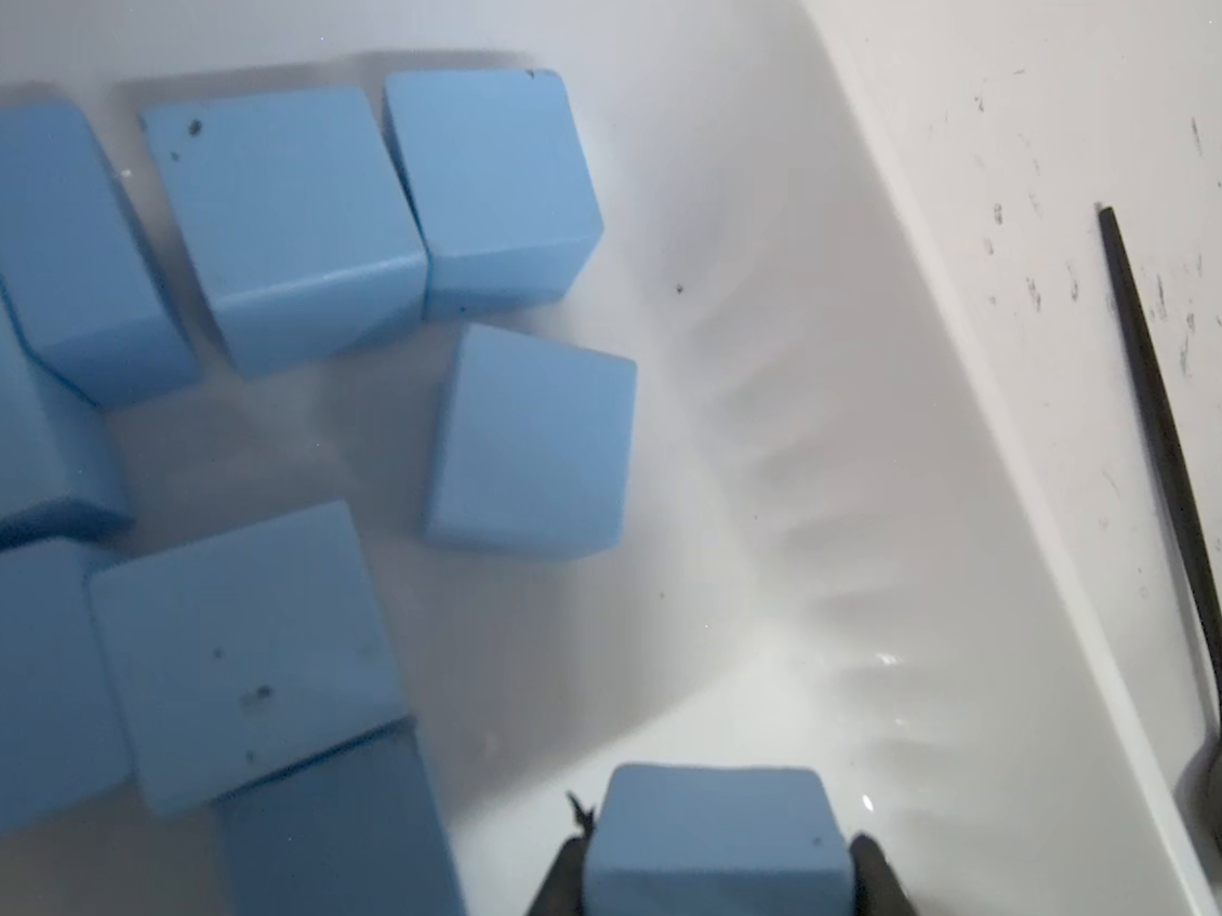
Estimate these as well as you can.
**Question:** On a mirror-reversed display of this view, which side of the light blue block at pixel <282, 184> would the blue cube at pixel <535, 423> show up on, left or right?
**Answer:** Left

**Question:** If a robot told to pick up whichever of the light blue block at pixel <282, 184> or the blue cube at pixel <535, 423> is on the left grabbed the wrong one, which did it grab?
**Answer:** The blue cube

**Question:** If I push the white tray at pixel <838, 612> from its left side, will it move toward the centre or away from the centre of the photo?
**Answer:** Away from the centre

